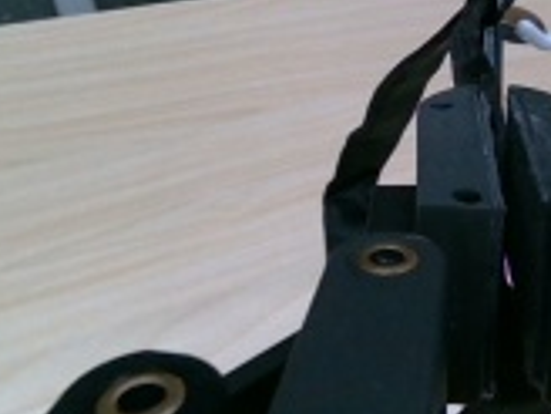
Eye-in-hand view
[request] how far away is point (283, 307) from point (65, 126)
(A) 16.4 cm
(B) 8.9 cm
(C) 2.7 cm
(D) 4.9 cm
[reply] A
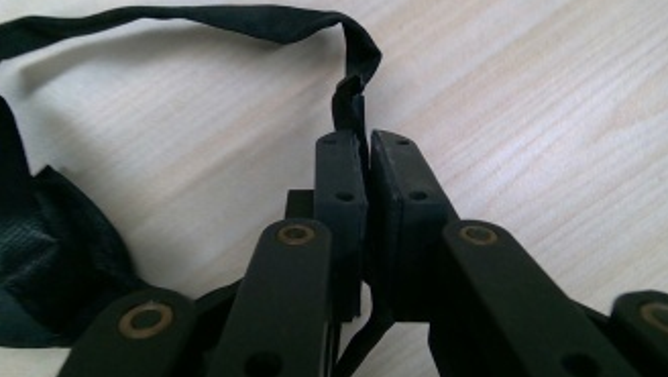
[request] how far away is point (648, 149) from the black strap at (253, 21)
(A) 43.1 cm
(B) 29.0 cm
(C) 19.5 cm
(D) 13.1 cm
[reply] D
